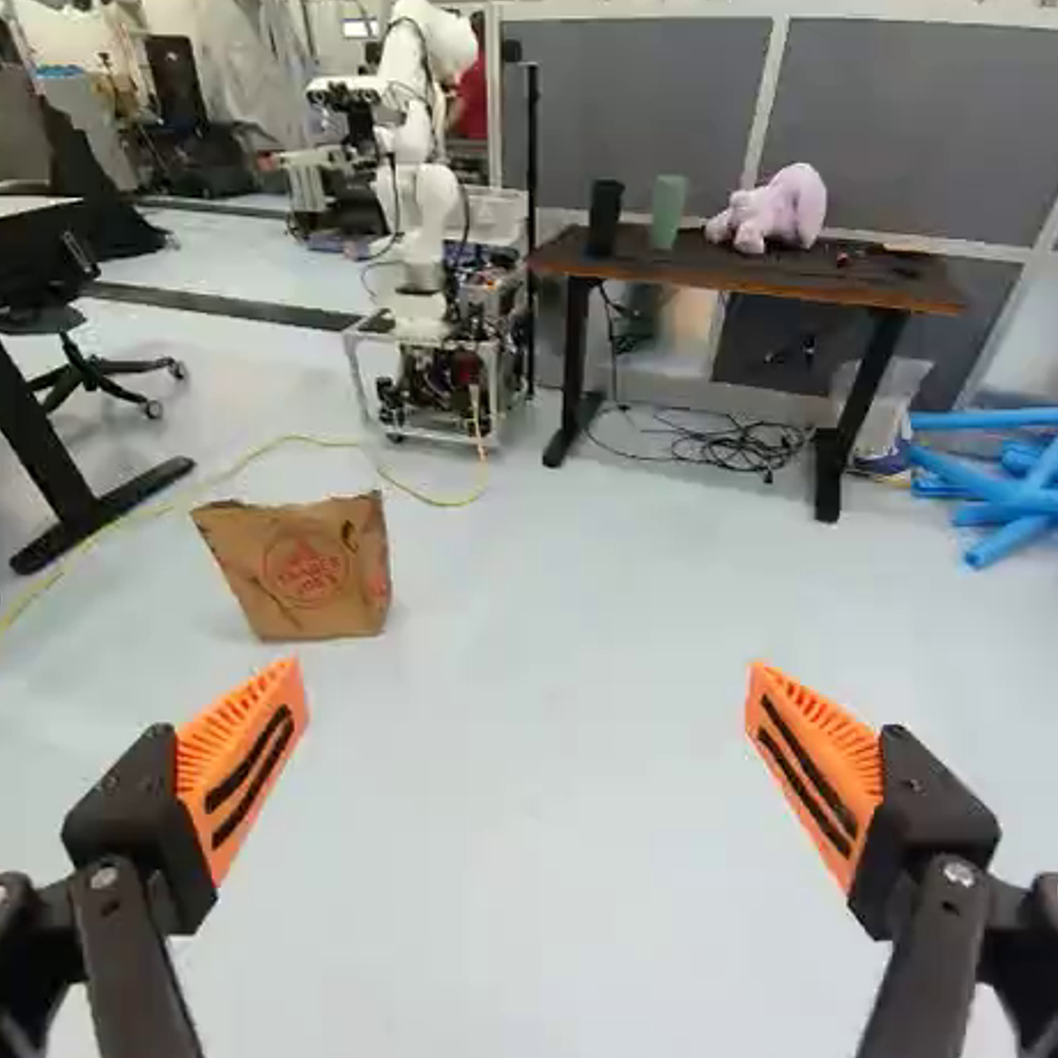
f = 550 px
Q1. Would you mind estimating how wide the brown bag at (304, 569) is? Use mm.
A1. Best guess: 347 mm.

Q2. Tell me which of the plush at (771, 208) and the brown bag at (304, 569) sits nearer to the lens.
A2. The brown bag is closer.

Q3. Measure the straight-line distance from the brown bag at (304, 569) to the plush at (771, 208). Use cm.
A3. It's about 154.1 cm.

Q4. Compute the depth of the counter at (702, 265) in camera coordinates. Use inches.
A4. It's about 56.4 in away.

